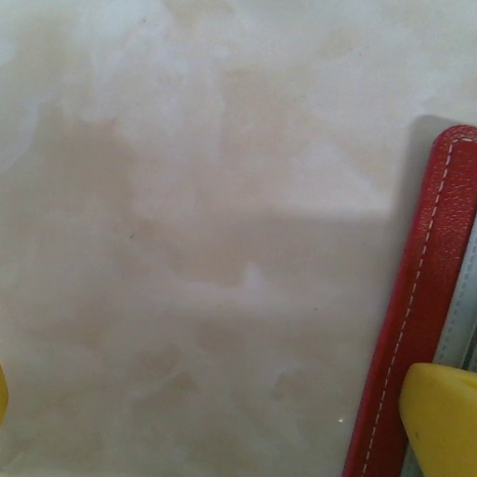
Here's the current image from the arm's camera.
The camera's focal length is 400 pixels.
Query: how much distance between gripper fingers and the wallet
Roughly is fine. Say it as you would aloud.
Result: Six centimetres.
